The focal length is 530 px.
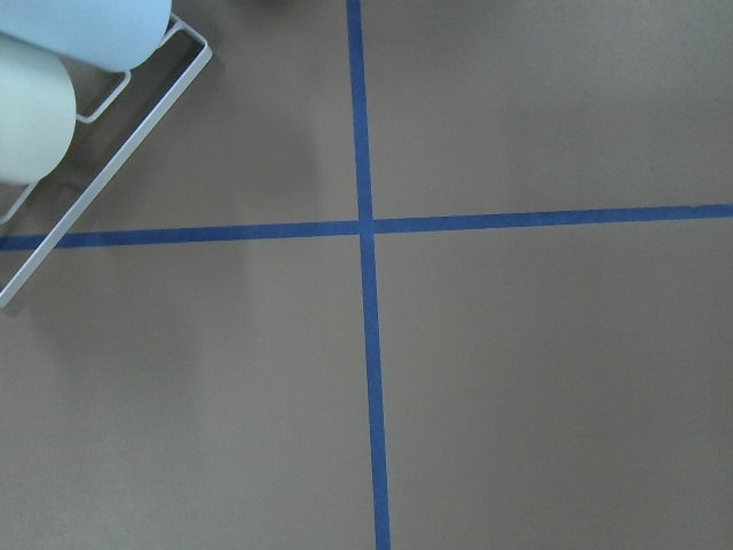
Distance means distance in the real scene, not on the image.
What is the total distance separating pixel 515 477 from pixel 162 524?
24.2cm

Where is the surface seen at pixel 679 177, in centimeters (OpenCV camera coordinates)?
(22.4, -7.3, 38.2)

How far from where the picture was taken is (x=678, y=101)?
1.259 ft

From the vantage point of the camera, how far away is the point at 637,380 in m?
0.38

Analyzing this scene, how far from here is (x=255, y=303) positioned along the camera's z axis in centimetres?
36.4

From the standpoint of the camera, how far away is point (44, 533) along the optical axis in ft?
1.16

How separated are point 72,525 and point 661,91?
1.665ft

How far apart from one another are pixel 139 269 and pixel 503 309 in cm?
25.1

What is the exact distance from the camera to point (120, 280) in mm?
360

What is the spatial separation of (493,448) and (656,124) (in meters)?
0.26

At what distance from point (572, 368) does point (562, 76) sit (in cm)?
20.8

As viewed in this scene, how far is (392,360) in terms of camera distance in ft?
1.20

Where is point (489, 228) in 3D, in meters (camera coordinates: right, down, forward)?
(0.086, -0.035, 0.374)

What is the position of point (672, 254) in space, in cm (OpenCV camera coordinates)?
(21.8, -1.7, 37.9)

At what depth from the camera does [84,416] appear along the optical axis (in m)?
0.36

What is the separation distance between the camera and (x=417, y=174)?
1.221ft

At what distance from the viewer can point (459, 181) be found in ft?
1.23

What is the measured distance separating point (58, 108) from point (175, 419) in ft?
0.67
